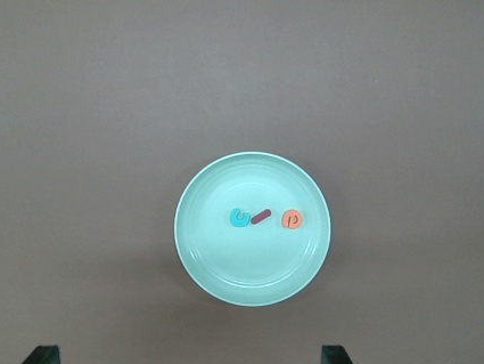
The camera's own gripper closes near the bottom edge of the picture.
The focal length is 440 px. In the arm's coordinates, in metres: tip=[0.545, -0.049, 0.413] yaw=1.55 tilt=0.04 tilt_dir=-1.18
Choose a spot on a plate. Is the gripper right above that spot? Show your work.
Plate: pixel (257, 263)
Spot straight below the gripper: (225, 201)
Error right in the image ≈ 0.042 m
Error up in the image ≈ -0.081 m
Image right, in the arm's axes = (cos(yaw), sin(yaw)) = (cos(1.55), sin(1.55)) = (0.021, 1.000)
Image up, in the arm's axes = (-sin(yaw), cos(yaw)) = (-1.000, 0.021)
Move = error right × image right + error up × image up = 0.042 × (0.021, 1.000) + (-0.081) × (-1.000, 0.021) = (0.082, 0.040) m
Goal = tip + move = (0.545, -0.049) + (0.082, 0.040) = (0.627, -0.009) m
Length of the move = √(0.082² + 0.040²) = 0.091 m
Lined up (within 0.02 m)? 0.091 ≥ 0.02, so no
